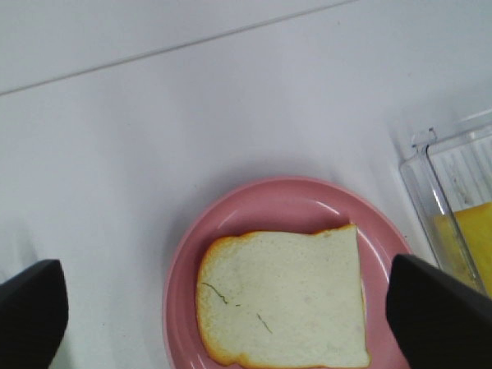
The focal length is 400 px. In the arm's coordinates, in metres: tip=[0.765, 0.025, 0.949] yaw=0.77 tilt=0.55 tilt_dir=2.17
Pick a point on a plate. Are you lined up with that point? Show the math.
Plate: at (297, 205)
Where the gripper would land: (195, 263)
Error right in the image: about 0.085 m
Error up in the image: about 0.049 m
Image right, in the arm's axes = (cos(yaw), sin(yaw)) = (cos(0.77), sin(0.77)) = (0.718, 0.696)
Image up, in the arm's axes = (-sin(yaw), cos(yaw)) = (-0.696, 0.718)
Move = error right * image right + error up * image up = 0.085 * (0.718, 0.696) + 0.049 * (-0.696, 0.718) = (0.027, 0.094) m
New position = tip + move = (0.765, 0.025) + (0.027, 0.094) = (0.792, 0.119) m
Distance to move = sqrt(0.027^2 + 0.094^2) = 0.098 m
Lined up (within 0.02 m)? 0.098 >= 0.02, so no
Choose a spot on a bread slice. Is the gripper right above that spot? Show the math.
Bread slice: at (279, 295)
Where the gripper would land: (195, 263)
Error right in the image: about 0.064 m
Error up in the image: about -0.023 m
Image right, in the arm's axes = (cos(yaw), sin(yaw)) = (cos(0.77), sin(0.77)) = (0.718, 0.696)
Image up, in the arm's axes = (-sin(yaw), cos(yaw)) = (-0.696, 0.718)
Move = error right * image right + error up * image up = 0.064 * (0.718, 0.696) + (-0.023) * (-0.696, 0.718) = (0.062, 0.028) m
New position = tip + move = (0.765, 0.025) + (0.062, 0.028) = (0.827, 0.053) m
Distance to move = sqrt(0.062^2 + 0.028^2) = 0.068 m
Lined up (within 0.02 m)? 0.068 >= 0.02, so no
